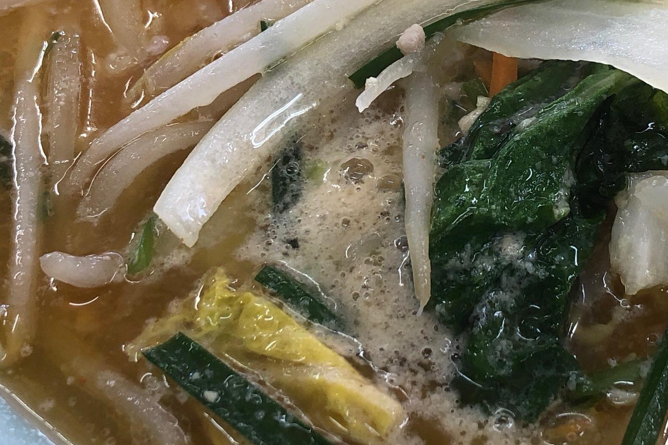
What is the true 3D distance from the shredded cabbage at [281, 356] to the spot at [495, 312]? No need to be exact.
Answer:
3 centimetres
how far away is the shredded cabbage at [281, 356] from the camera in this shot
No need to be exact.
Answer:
16 centimetres
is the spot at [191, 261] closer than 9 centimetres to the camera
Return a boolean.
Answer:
false
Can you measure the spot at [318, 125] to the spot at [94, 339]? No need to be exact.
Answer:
4 centimetres
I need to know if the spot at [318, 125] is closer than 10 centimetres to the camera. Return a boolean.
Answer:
false
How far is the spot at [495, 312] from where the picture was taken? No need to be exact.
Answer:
16 centimetres
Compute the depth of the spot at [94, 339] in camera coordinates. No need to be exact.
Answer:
16 centimetres
